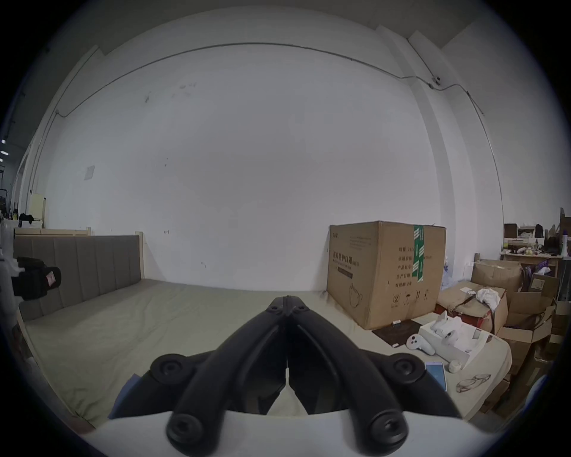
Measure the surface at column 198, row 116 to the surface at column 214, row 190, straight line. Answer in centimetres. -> 74.4 cm
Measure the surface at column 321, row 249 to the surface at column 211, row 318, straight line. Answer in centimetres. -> 88.4 cm
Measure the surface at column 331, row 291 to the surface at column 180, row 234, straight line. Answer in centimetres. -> 118.7 cm
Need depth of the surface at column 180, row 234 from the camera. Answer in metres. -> 1.124 m
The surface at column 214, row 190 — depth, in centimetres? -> 115.9 cm
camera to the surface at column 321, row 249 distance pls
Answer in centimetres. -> 124.3 cm
